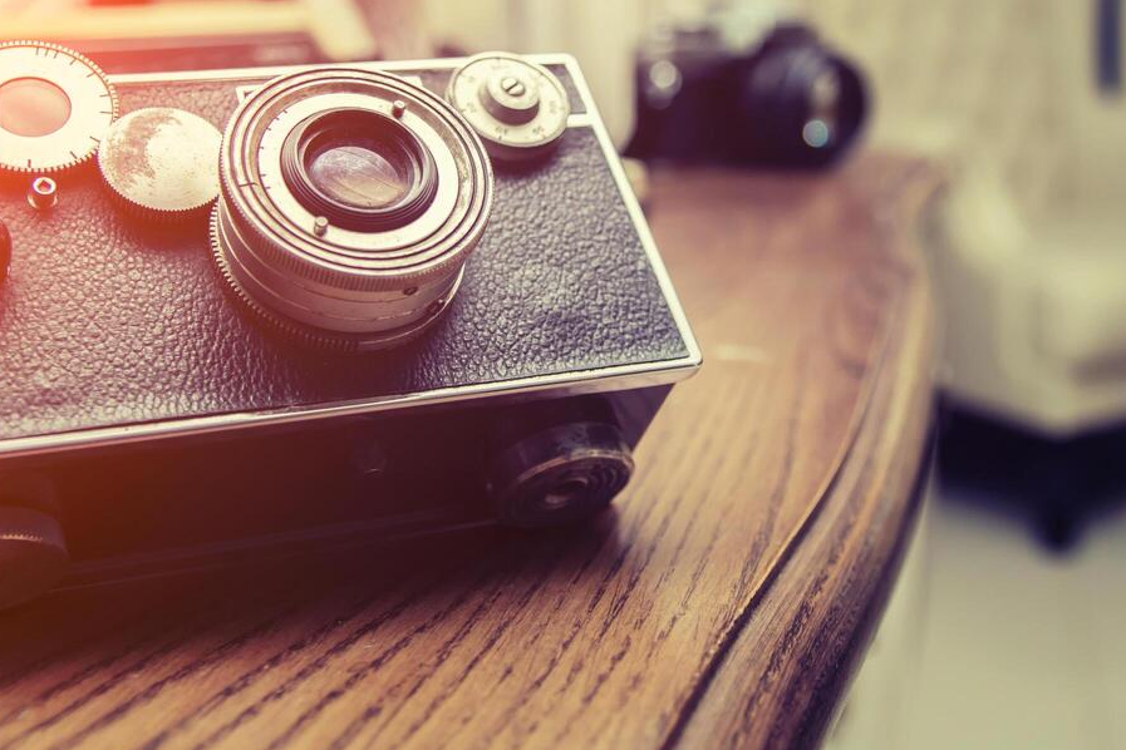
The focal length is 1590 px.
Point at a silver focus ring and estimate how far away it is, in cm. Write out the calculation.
Position in the image: (339, 245)
Opposite edges: (225, 149), (465, 264)
Size in the image = sqrt((465 - 225)^2 + (264 - 149)^2) = 266 px
True size: about 4.1 cm
Depth = focal length * true size / size in the image = 1590 * 4.1 / 266 = 24.5 cm
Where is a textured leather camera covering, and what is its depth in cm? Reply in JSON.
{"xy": [181, 319], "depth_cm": 24.8}
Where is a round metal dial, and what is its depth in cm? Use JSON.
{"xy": [28, 107], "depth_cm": 25.5}
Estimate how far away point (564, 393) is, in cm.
25.9
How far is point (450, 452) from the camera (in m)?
0.27
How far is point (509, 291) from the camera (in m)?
0.27
